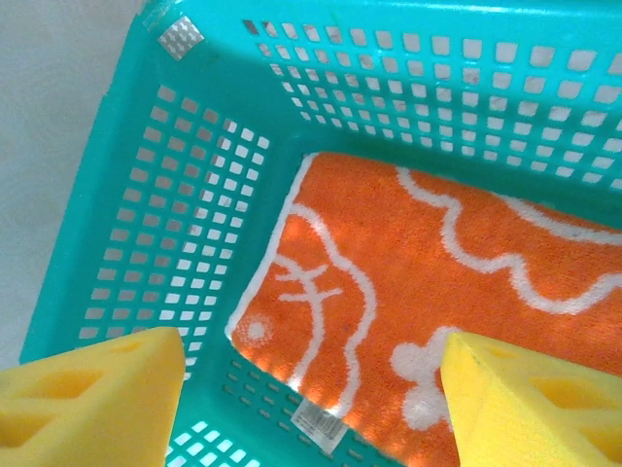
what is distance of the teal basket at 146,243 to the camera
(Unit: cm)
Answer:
Maybe 20.0 centimetres.
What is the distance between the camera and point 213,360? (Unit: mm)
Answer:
I'd estimate 252 millimetres.
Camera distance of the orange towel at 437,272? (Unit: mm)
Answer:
Approximately 184 millimetres.
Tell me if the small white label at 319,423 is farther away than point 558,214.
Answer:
yes
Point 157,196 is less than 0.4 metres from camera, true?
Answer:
yes
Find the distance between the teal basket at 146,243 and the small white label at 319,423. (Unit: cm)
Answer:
The distance is about 13.4 centimetres.
